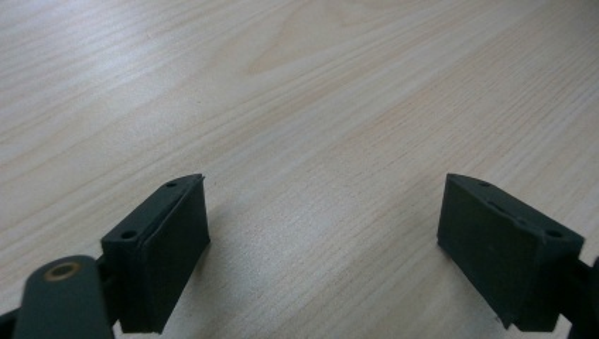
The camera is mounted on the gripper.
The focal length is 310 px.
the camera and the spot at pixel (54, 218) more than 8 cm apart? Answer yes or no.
yes
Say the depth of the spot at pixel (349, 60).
Maybe 14.9 cm.
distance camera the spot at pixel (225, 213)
The spot at pixel (225, 213) sits about 10.9 cm away.
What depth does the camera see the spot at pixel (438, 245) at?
Depth: 10.6 cm.
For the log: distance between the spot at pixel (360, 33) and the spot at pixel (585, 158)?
About 11.3 cm.
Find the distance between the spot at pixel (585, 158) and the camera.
It's about 12.4 cm away.
